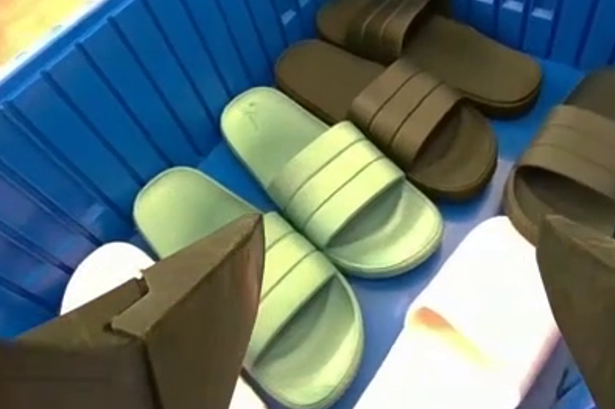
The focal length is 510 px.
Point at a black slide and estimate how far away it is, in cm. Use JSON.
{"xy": [581, 164], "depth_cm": 39.6}
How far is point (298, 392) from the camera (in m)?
0.36
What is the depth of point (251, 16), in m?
0.51
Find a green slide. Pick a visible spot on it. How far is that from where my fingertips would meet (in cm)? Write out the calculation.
Where the fingertips would meet: pixel (403, 235), depth ≈ 11.0 cm
Green slide: pixel (343, 195), depth ≈ 41.3 cm
Ahead = object depth − fingertip depth = 41.3 − 11.0 = 30.3 cm
Right of the fingertips ≈ -2.1 cm
Down from the fingertips ≈ 2.0 cm
Total distance = √(ahead² + right² + down²) = √(30.3² + (-2.1)² + 2.0²) = 30.4 cm
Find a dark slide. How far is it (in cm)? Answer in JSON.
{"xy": [411, 114], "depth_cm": 45.6}
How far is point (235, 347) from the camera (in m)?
0.09
